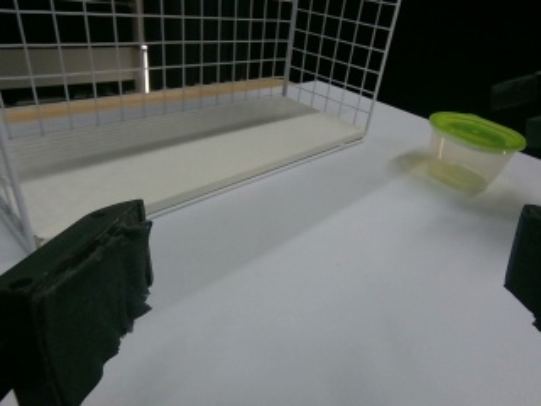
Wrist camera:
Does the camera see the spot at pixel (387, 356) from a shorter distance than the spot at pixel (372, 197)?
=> yes
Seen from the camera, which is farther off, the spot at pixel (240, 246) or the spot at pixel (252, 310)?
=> The spot at pixel (240, 246) is further away.
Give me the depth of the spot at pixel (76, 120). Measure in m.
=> The spot at pixel (76, 120) sits about 0.418 meters away.
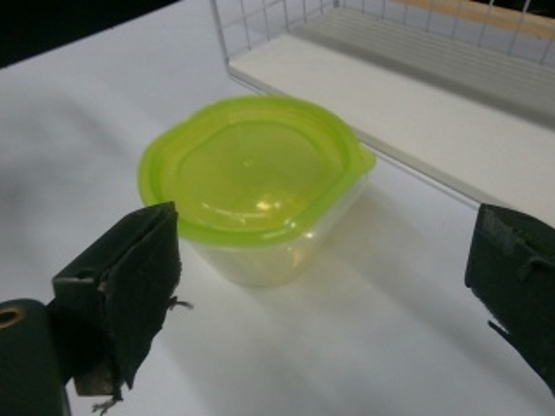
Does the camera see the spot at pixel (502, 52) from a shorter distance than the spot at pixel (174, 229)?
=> no
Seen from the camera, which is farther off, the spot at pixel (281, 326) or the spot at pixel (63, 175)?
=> The spot at pixel (63, 175) is further away.
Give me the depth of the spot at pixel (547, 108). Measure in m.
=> The spot at pixel (547, 108) sits about 0.255 meters away.
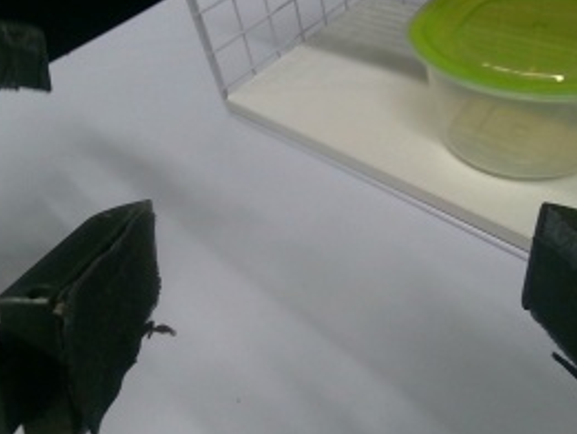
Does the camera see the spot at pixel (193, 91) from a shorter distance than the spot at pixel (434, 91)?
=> no
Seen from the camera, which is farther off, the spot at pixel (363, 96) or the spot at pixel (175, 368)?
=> The spot at pixel (363, 96) is further away.
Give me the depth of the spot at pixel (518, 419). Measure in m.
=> The spot at pixel (518, 419) sits about 0.170 meters away.
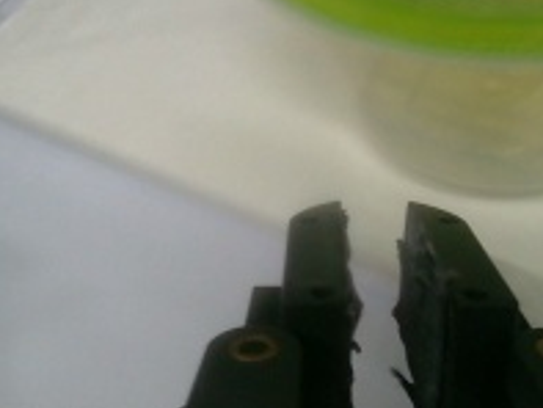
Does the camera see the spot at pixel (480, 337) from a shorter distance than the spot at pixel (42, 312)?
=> yes
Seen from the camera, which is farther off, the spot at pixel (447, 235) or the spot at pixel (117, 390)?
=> The spot at pixel (117, 390) is further away.
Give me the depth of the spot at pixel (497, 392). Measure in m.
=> The spot at pixel (497, 392) sits about 0.075 meters away.
